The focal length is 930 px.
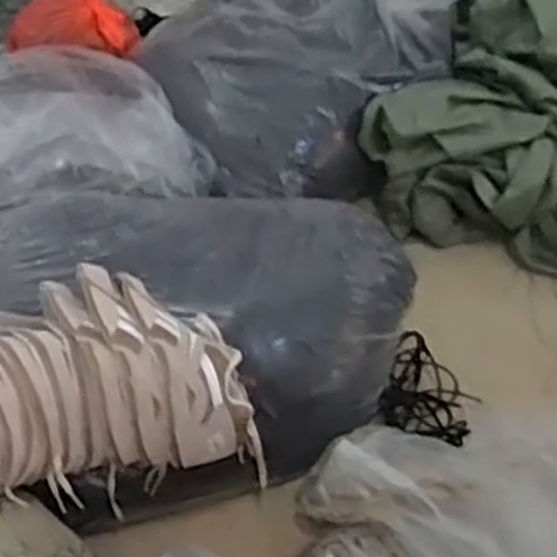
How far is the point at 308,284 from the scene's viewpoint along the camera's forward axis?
112.8 centimetres

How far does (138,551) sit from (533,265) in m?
0.713

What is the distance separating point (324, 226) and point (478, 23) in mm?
489

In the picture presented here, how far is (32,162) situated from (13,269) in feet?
0.625

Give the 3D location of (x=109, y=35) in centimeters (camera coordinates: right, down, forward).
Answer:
(-27.7, -39.6, 154.5)

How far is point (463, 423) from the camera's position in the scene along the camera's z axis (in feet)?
3.761

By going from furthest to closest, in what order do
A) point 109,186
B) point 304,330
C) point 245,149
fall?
point 245,149 → point 109,186 → point 304,330

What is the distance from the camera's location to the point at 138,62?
5.089 ft

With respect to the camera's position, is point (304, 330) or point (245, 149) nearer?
point (304, 330)

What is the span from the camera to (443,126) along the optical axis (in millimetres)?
1335

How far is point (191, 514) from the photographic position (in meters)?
1.137

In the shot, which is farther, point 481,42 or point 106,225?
point 481,42

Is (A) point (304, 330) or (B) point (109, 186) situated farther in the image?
(B) point (109, 186)

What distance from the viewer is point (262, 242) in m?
1.141

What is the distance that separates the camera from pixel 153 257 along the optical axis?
115.7 centimetres

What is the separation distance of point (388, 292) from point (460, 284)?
311 millimetres

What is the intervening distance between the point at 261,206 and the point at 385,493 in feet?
1.265

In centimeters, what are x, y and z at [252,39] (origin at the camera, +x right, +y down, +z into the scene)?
(-4.0, -34.8, 140.5)

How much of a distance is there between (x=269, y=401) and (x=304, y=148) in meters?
0.425

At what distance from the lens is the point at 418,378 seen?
3.927 ft

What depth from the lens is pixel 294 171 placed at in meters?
1.358

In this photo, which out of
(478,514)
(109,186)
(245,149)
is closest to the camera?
(478,514)

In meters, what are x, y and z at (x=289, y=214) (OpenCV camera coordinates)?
(0.013, -0.078, 1.156)
